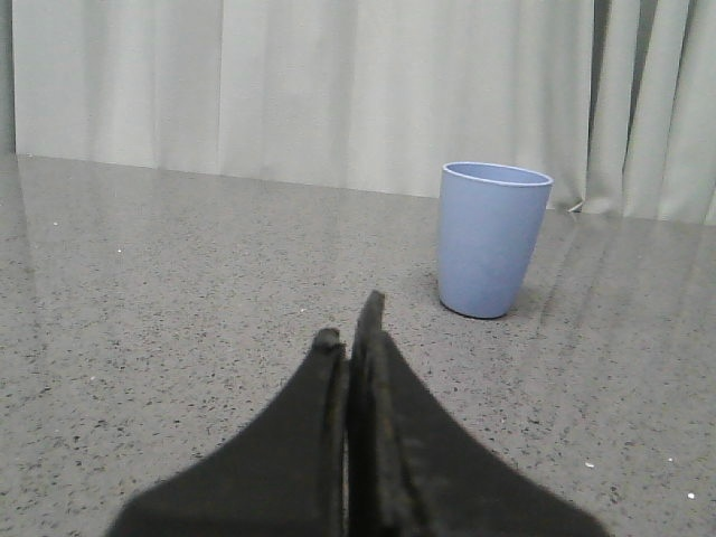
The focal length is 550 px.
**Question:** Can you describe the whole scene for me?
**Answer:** A smooth blue cup stands upright on a speckled grey surface, with pale, softly folded curtains hanging behind it. In the foreground, the dark, blurry tips of a gripper reach in from the bottom edge.

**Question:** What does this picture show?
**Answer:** It shows a dark gripper pointing toward a blue cup on a speckled grey surface in front of pale curtains.

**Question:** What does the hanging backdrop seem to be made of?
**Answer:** Pale fabric

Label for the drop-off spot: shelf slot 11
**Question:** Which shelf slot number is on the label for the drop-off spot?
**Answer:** The label says shelf slot 11.

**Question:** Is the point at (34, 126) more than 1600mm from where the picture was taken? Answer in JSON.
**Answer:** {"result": false}

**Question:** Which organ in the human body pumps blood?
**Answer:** The heart

